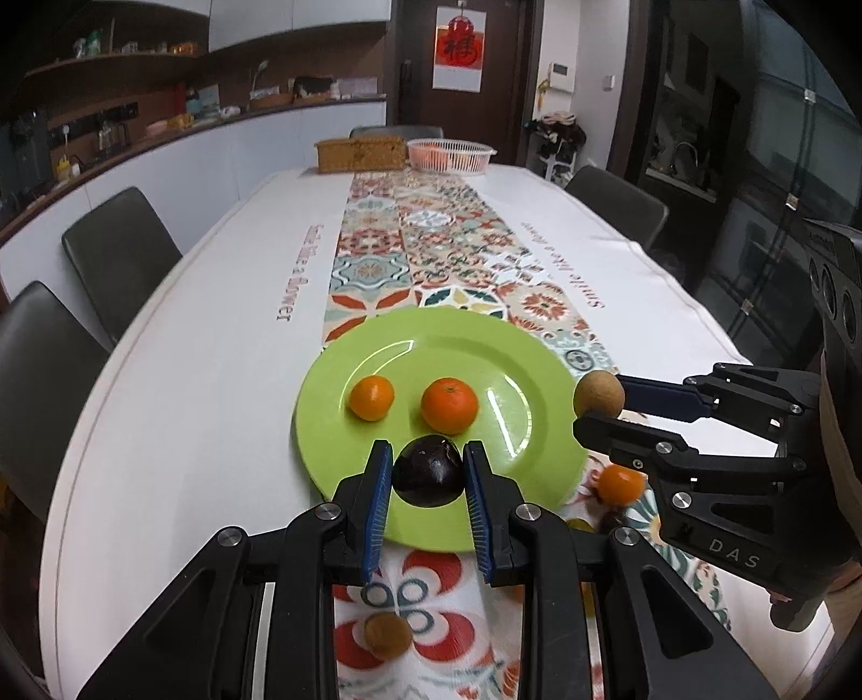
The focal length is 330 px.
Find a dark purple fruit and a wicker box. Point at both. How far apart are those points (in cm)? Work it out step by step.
Dark purple fruit: at (430, 471), depth ≈ 11.3 cm
Wicker box: at (360, 154), depth ≈ 77.6 cm
Offset across the image ≈ 65.6 cm
Depth offset = 77.6 - 11.3 = 66.3 cm
Distance = √(offset across the image² + depth offset²) = √(65.6² + 66.3²) = 93.3 cm
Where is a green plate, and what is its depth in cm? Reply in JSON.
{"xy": [518, 366], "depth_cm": 27.7}
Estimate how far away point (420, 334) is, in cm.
29.7
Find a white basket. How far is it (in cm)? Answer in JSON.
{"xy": [450, 155], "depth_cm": 79.1}
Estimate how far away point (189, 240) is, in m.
1.033
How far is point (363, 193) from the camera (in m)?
0.647
